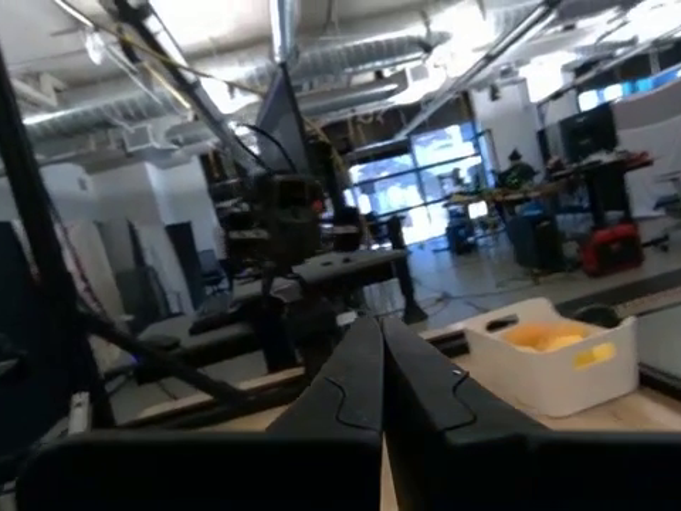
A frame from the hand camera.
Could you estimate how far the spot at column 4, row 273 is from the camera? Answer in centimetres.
325.2

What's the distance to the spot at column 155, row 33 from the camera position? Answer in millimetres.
2426

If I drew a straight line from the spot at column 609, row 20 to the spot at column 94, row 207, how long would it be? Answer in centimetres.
622.5

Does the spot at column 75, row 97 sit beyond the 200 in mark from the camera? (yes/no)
No.

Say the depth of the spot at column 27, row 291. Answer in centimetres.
342.4

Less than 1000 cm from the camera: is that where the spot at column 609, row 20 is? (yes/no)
Yes.

